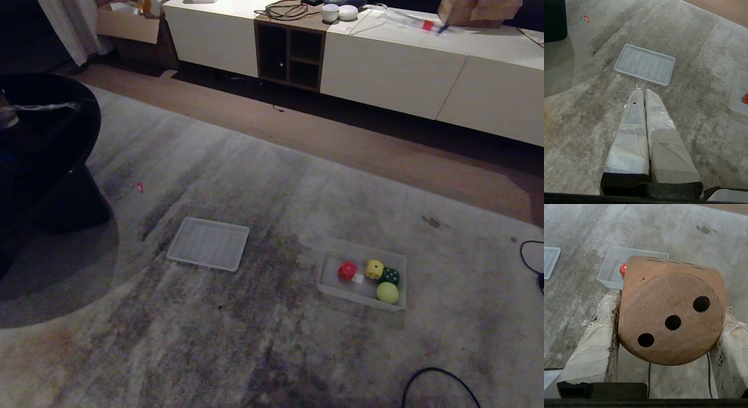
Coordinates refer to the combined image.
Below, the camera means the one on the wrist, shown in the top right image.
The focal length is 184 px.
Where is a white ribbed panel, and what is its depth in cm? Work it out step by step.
Position in the image: (644, 64)
Edge pixels: (619, 56), (672, 72)
Span in pixels = √((672 - 619)² + (72 - 56)²) = 55 px
Physical span ≈ 27.5 cm
Distance from the camera = focal length × physical span / span in pixels = 184 × 27.5 / 55 = 92.0 cm
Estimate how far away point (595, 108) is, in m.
0.78
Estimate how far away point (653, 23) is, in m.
1.05
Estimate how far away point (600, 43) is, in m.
0.96
